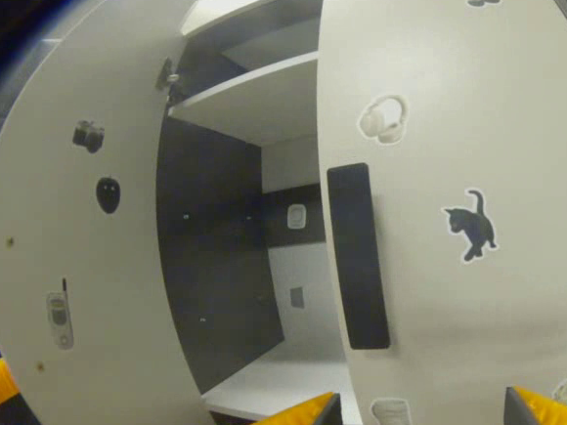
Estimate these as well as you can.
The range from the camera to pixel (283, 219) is 621 mm.
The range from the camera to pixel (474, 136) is 198 mm.
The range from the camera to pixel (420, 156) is 217 mm.
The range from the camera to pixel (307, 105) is 475 mm.
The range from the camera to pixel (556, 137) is 164 mm.
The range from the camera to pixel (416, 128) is 221 mm.
